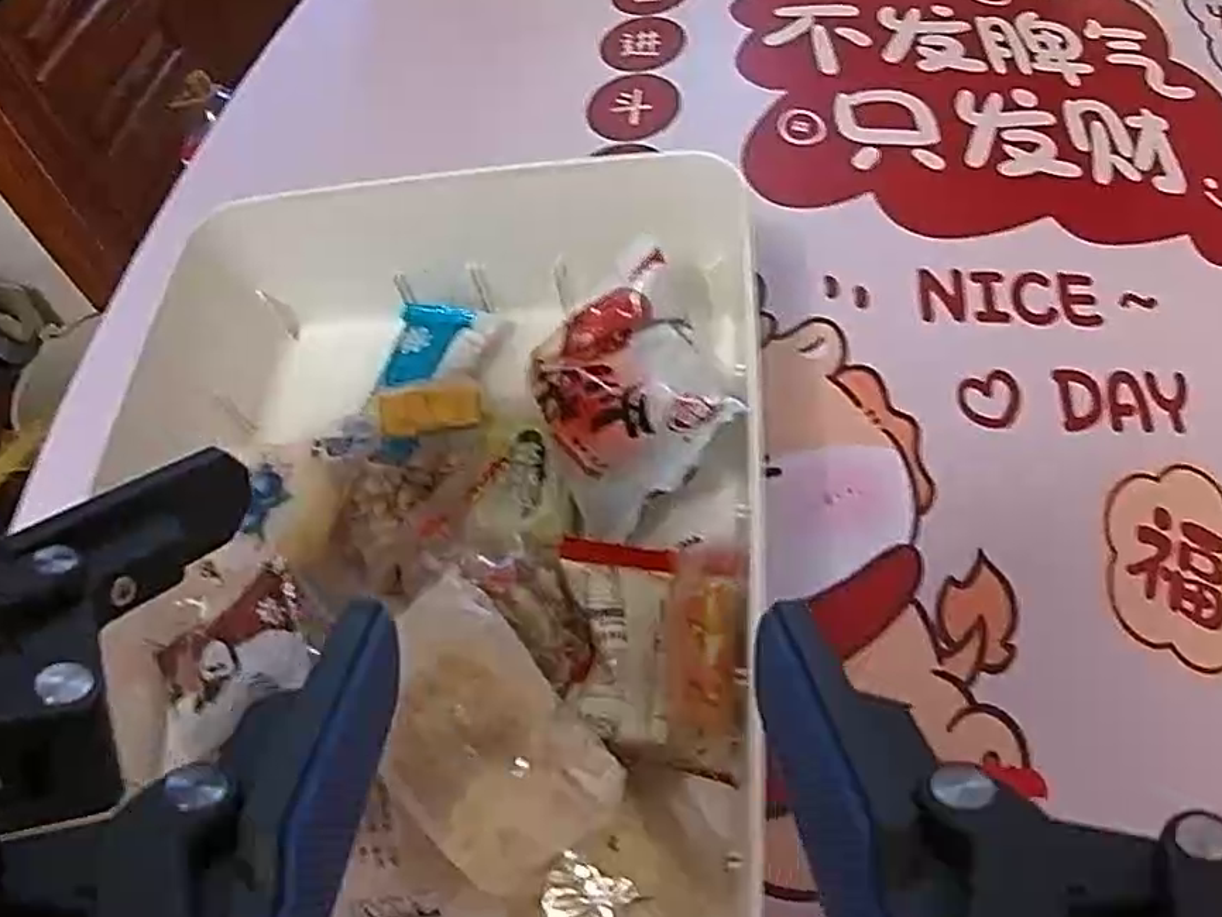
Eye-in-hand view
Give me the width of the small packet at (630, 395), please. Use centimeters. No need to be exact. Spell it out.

Six centimetres

